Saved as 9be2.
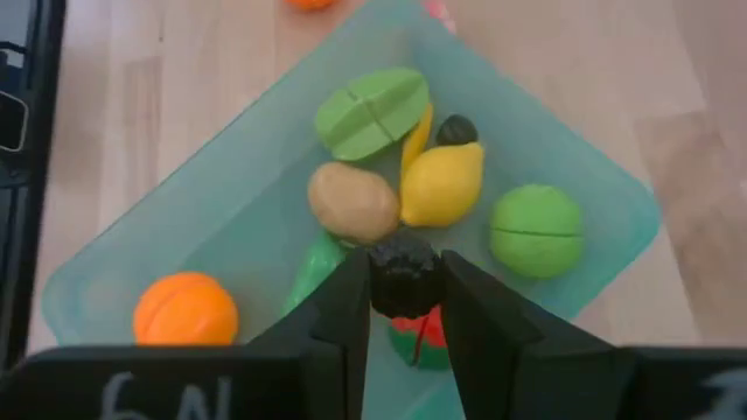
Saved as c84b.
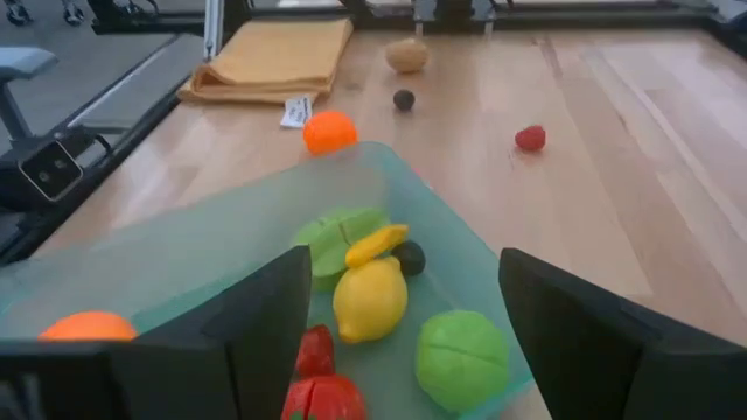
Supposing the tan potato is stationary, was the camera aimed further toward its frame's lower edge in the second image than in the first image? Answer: Yes.
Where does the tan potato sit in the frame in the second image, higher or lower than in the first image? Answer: Higher.
